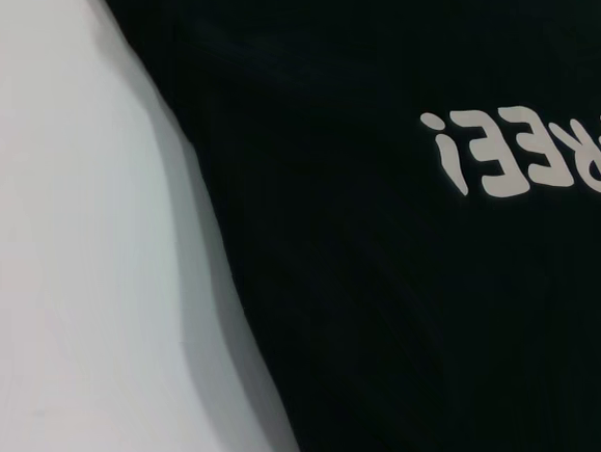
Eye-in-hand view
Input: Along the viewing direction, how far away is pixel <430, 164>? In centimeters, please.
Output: 30.1 centimeters
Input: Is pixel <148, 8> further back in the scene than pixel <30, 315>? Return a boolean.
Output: true
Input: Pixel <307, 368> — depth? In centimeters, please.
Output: 21.3 centimeters
